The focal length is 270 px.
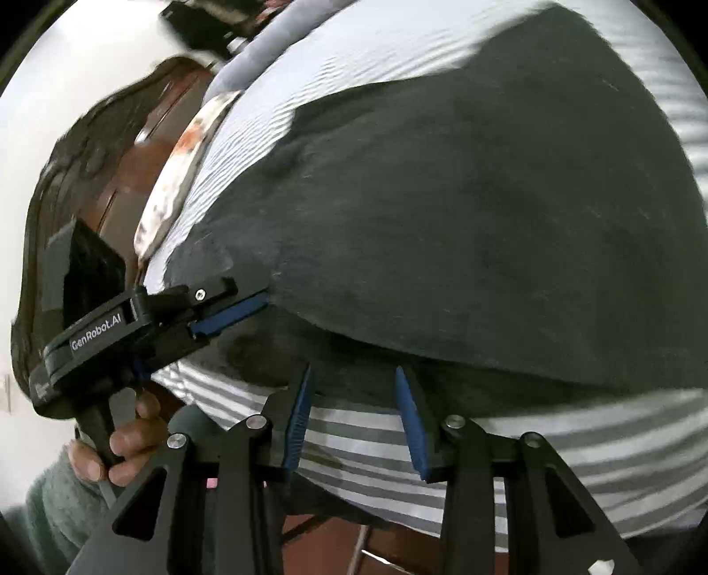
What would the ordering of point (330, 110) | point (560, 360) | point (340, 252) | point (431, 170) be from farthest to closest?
point (330, 110)
point (340, 252)
point (431, 170)
point (560, 360)

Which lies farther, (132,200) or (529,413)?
(132,200)

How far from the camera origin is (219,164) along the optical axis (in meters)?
0.45

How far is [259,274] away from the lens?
0.420 ft

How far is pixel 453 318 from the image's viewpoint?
0.11 m

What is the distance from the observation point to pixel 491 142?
4.21 inches

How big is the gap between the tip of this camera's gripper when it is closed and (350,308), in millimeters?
33

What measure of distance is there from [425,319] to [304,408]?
6.3 centimetres

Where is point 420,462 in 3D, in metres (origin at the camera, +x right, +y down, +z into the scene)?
(0.020, 0.047, 0.067)

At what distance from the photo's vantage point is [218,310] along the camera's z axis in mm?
121

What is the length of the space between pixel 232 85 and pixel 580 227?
4.028ft

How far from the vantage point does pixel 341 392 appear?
0.455ft

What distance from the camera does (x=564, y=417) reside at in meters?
0.08

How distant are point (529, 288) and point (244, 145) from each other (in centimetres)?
44.2

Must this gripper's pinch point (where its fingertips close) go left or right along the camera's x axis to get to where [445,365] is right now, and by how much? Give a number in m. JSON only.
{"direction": "right", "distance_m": 0.039}

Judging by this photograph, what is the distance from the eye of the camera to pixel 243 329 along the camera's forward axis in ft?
0.63

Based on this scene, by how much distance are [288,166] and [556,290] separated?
219 millimetres

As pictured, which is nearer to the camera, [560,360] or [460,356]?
[560,360]

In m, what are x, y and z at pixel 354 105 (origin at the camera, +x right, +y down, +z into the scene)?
(0.002, -0.160, 0.184)

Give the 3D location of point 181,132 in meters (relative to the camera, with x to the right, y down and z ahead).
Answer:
(-0.873, -0.855, 1.000)

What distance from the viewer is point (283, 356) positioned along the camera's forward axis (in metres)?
0.17

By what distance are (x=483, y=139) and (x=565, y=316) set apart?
9.4cm

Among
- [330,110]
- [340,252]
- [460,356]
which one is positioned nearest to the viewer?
[460,356]

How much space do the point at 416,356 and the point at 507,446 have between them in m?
0.06

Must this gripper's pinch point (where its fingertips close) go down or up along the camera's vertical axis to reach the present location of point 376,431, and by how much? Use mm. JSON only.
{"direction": "down", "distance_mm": 29}

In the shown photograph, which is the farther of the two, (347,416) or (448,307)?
(347,416)

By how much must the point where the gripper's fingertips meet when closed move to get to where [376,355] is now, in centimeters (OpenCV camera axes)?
(1.1, -1.0, 0.1)
